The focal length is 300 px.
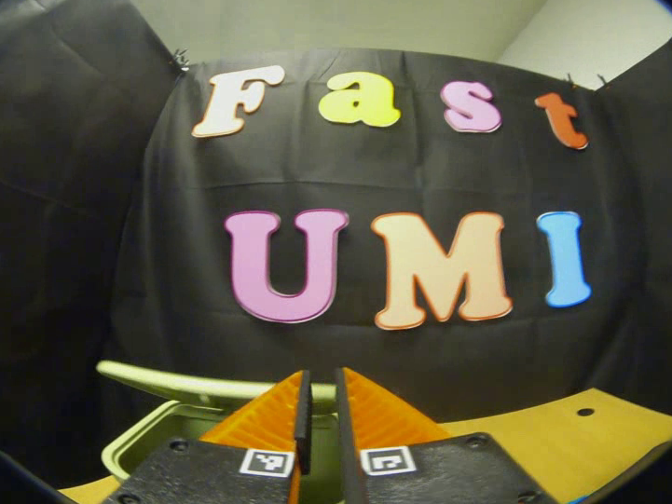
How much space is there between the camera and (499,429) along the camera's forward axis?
20.96 inches

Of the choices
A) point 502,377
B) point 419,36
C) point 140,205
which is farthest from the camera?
point 419,36

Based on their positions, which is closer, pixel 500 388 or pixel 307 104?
pixel 500 388

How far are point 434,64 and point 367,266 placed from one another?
0.781m

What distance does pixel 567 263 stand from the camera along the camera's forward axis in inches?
24.49

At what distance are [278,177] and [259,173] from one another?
5.2 cm

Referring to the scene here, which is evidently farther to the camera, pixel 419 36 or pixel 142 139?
pixel 419 36

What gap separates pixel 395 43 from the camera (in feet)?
5.363

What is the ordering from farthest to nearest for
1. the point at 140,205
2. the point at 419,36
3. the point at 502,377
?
the point at 419,36 > the point at 140,205 > the point at 502,377

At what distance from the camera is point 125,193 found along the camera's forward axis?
0.664 metres

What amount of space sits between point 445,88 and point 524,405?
3.542ft

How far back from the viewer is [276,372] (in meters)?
0.668

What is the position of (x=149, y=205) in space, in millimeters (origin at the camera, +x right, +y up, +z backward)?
(-532, 145, -722)

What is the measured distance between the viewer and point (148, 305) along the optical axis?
2.309 feet

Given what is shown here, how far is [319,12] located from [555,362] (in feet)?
7.830

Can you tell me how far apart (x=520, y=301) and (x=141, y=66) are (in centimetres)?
128.2

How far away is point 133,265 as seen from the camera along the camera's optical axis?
69.0cm

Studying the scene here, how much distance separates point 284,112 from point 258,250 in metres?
0.448

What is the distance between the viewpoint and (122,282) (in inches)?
26.24

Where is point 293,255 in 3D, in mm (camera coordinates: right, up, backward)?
(-99, -10, -682)

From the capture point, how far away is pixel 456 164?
27.38 inches

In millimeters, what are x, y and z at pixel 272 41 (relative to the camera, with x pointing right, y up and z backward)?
(-446, 1736, -1619)
